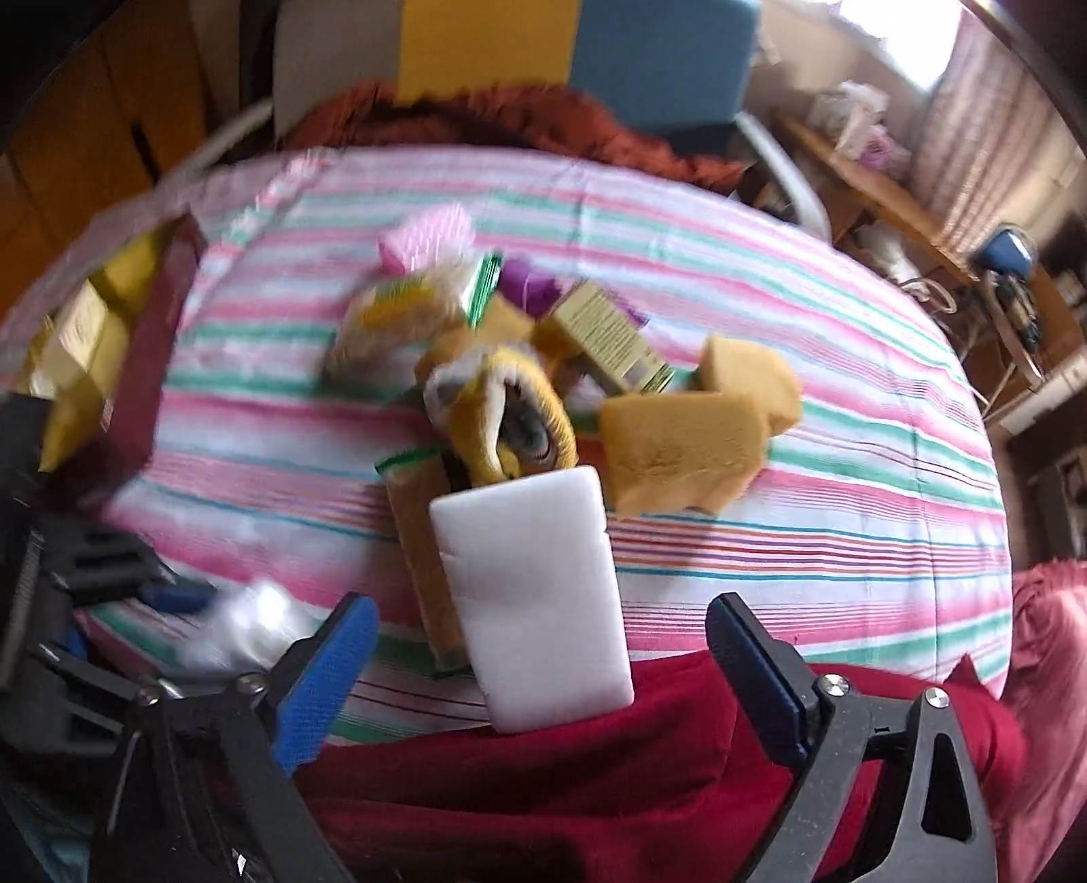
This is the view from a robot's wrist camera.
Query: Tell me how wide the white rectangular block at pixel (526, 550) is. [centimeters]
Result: Around 5.5 cm.
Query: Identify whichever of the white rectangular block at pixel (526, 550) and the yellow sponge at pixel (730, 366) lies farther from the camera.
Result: The yellow sponge.
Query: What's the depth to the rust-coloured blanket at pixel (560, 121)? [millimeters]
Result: Around 400 mm.
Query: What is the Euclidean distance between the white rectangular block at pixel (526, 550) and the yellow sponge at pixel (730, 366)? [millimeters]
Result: Around 168 mm.
